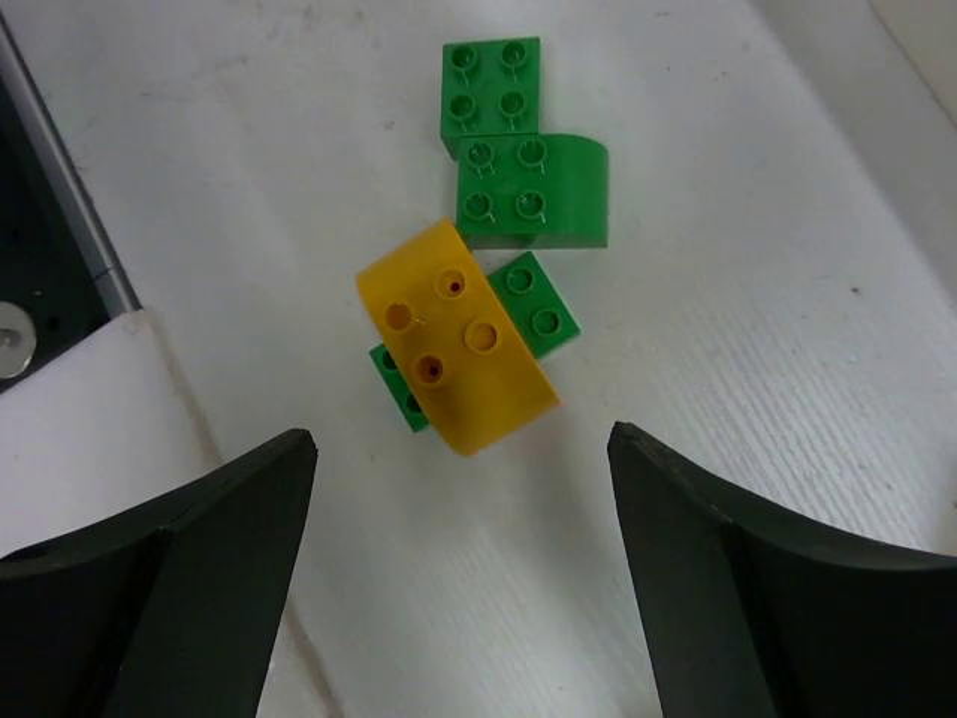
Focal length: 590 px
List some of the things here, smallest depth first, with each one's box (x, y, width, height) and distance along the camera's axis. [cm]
- yellow toy block: [356, 220, 203, 235], 15.1 cm
- green toy block: [456, 135, 153, 115], 17.6 cm
- green toy block: [440, 37, 101, 122], 18.5 cm
- green toy block: [487, 251, 93, 108], 18.9 cm

